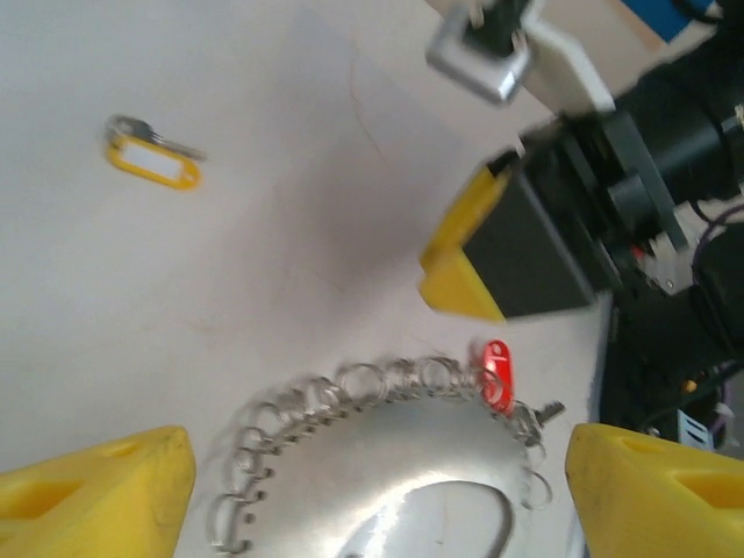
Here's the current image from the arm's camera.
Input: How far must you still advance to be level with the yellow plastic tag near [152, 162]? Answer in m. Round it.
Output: ~0.18 meters
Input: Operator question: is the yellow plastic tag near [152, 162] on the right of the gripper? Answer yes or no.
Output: No
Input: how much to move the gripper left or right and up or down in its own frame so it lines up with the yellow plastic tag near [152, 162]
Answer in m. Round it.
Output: 0.12 meters left, 0.02 meters up
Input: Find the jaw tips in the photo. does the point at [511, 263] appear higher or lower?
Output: Higher
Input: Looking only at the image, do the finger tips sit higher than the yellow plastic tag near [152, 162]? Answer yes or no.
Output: No
